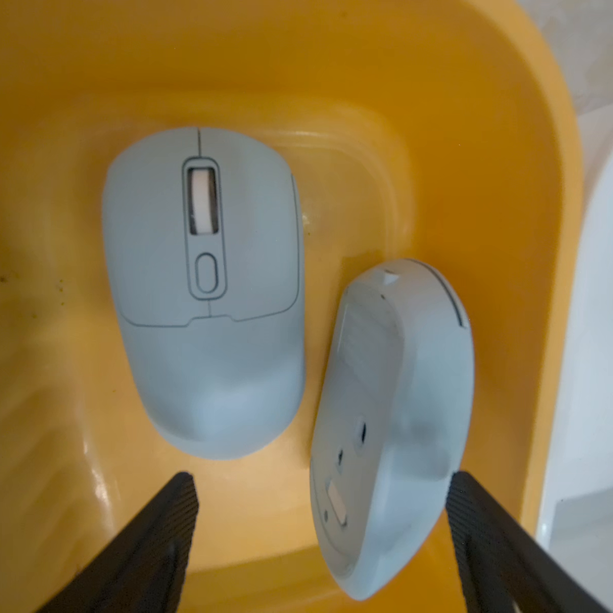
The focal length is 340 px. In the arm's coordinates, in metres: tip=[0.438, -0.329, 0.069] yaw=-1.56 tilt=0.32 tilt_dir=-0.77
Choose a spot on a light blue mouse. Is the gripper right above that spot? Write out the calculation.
Light blue mouse: pixel (391, 425)
Where the gripper would land: (297, 394)
Gap right in the picture ≈ 0.019 m
Gap up in the picture ≈ 0.017 m, ignoring height (the point only appears below the landing spot because of the viewpoint)
Picture right, in the arm's axes = (cos(yaw), sin(yaw)) = (cos(-1.56), sin(-1.56)) = (0.011, -1.000)
Picture up, in the arm's axes = (-sin(yaw), cos(yaw)) = (1.000, 0.011)
Move = gap right · picture right + gap up · picture up = 0.019 · (0.011, -1.000) + 0.017 · (1.000, 0.011) = (0.017, -0.019) m
New position = tip + move = (0.438, -0.329) + (0.017, -0.019) = (0.455, -0.348) m
Length of the move = √(0.017² + (-0.019)²) = 0.025 m
Lined up (within 0.02 m)? 0.025 ≥ 0.02, so no
